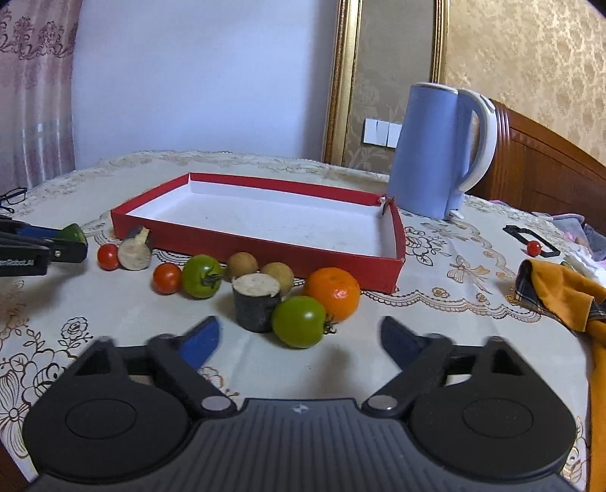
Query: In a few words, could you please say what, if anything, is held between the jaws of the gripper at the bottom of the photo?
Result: Nothing at all
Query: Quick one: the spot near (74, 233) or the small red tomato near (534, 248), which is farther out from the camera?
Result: the small red tomato
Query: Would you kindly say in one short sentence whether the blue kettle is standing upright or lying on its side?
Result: The blue kettle is standing upright.
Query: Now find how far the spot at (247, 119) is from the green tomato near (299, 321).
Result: around 102.2 cm
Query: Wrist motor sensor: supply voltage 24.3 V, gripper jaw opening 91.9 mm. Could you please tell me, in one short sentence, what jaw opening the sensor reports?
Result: The reported jaw opening is 91.9 mm.
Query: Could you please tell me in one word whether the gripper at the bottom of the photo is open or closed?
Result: Open
